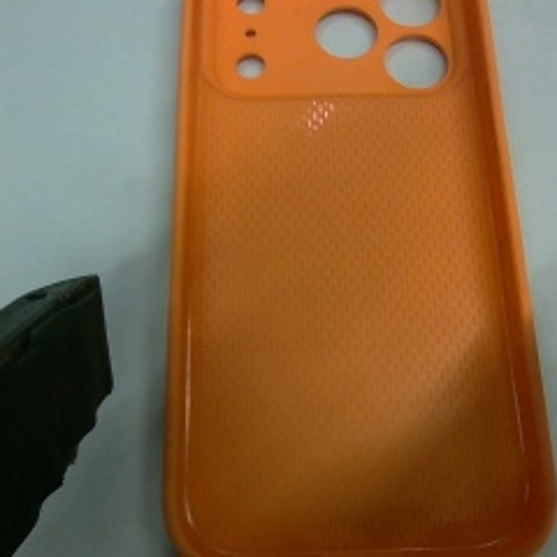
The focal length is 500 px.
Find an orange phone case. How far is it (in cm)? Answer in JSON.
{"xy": [358, 446], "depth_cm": 10.5}
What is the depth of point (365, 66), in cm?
13.1
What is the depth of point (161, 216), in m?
0.12
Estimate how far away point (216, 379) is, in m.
0.11
